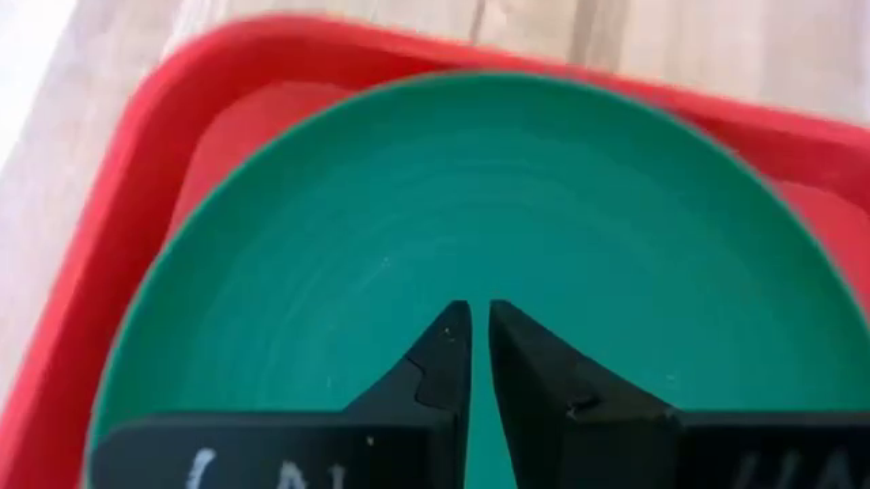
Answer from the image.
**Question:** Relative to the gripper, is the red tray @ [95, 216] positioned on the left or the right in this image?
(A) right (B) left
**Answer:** (B) left

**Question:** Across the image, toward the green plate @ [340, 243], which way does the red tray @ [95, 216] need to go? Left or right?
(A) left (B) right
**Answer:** (B) right

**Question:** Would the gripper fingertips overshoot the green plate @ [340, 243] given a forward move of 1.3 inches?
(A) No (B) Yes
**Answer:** (A) No

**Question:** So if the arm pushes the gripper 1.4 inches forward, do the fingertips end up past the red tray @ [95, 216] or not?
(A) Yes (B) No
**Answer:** (B) No

